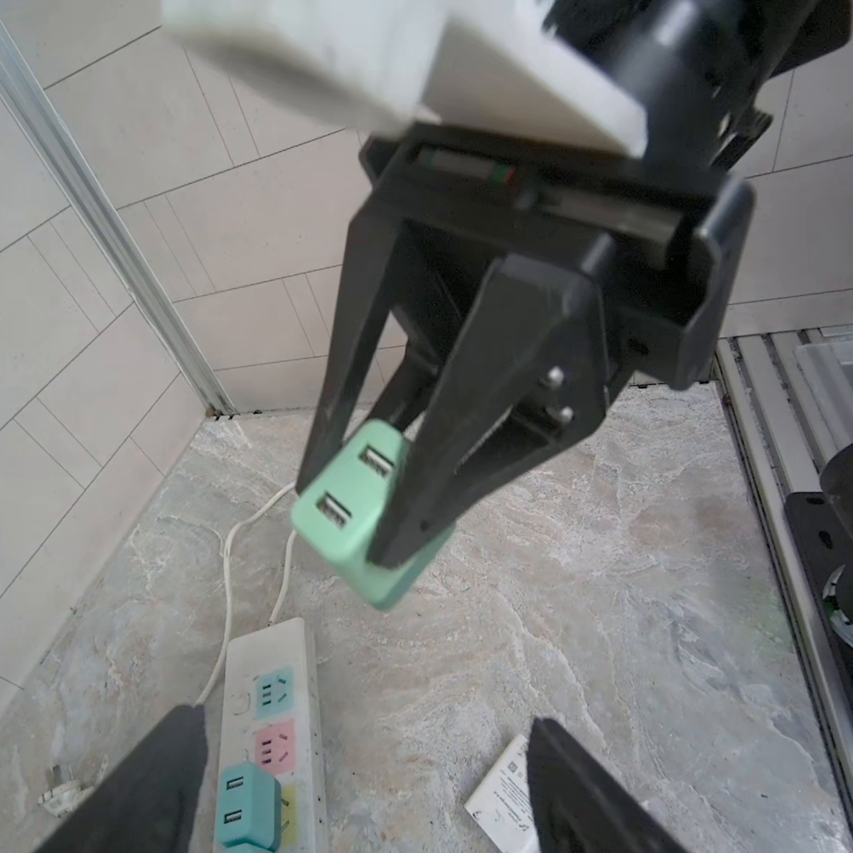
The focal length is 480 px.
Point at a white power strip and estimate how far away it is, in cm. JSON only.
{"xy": [269, 730], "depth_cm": 37.9}
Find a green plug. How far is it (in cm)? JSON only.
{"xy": [335, 517], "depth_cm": 14.6}
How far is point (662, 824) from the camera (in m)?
0.29
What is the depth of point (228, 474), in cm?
66.7
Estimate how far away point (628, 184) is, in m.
0.10
